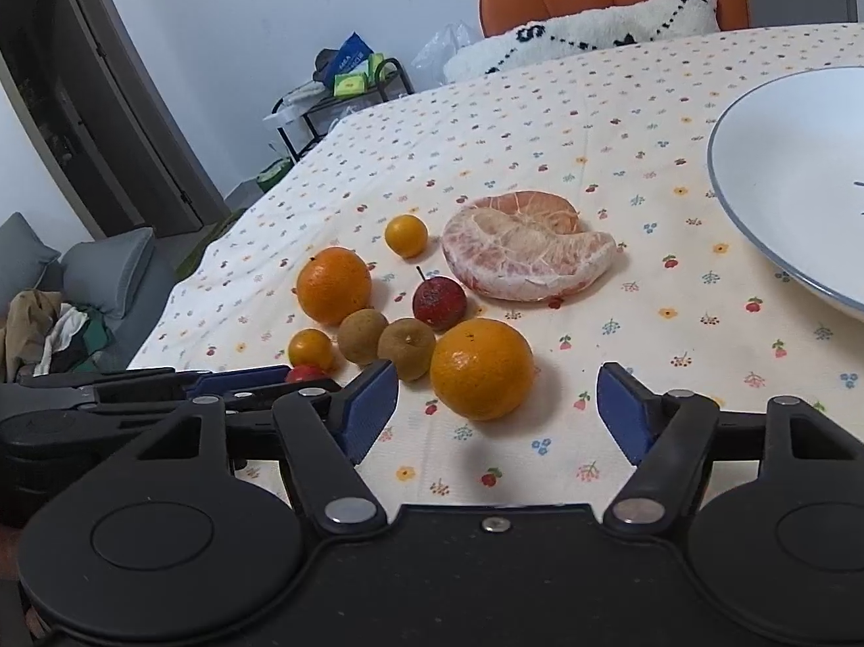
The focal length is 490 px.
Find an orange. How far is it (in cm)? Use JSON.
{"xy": [480, 368], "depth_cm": 17.0}
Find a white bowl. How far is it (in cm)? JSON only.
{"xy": [805, 240], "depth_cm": 18.7}
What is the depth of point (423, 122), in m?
0.471
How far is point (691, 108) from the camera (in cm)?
31.8
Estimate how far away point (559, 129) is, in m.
0.356
